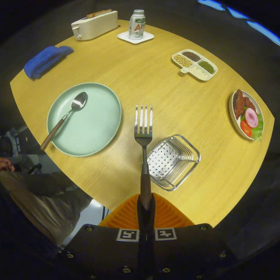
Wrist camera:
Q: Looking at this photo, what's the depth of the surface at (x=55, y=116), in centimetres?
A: 28.9 centimetres
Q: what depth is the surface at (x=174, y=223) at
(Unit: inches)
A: 3.0 inches
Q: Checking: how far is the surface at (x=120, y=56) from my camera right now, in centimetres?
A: 34.3 centimetres
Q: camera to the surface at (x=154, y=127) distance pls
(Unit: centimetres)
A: 32.0 centimetres
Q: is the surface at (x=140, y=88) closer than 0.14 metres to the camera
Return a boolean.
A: False
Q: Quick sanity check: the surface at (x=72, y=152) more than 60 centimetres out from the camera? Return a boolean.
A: False
